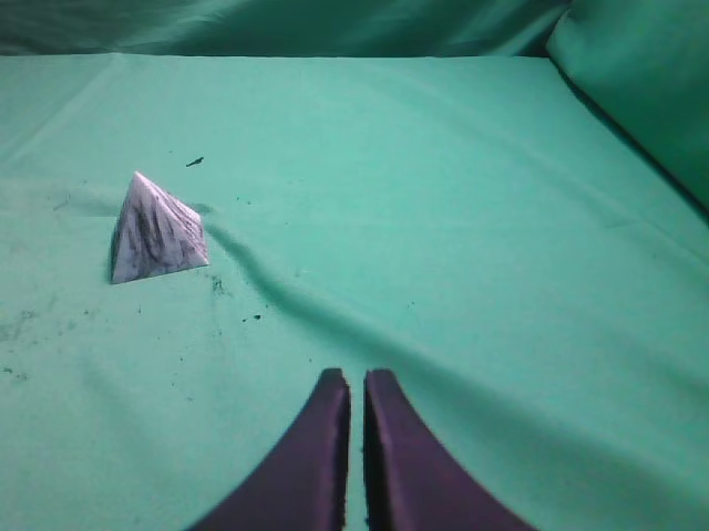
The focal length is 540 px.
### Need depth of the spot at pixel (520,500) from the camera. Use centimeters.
About 22.8 cm

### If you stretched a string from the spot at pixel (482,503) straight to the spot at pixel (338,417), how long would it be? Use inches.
About 1.2 in

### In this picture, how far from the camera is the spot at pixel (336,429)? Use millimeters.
About 88 mm

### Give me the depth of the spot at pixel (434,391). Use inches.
About 10.7 in

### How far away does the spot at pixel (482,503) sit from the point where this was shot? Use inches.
About 2.7 in

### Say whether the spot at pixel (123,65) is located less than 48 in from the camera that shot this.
Yes

